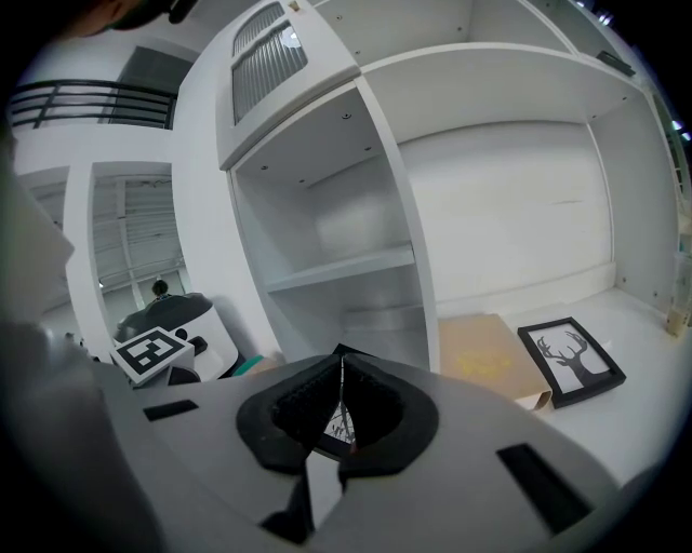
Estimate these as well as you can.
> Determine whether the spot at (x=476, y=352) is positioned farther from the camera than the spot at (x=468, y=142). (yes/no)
no
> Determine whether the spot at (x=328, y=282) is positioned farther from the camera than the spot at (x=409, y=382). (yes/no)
yes
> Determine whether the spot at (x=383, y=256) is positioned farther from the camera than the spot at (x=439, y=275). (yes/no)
no
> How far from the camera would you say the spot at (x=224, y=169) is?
25.4 centimeters
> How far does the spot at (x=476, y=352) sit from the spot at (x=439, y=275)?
22.1 centimeters
